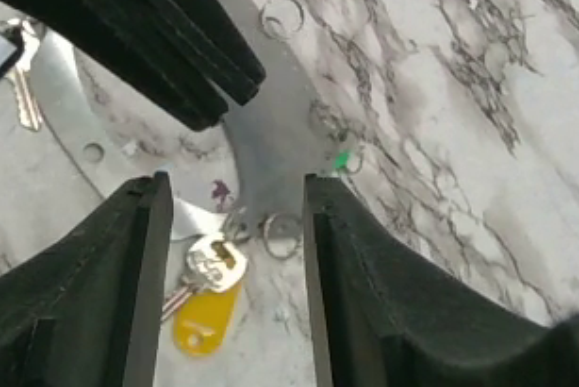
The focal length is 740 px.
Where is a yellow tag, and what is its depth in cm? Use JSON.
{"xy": [200, 323], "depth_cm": 32.0}
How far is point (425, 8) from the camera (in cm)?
42.2
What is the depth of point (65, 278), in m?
0.091
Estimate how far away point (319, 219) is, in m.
0.123
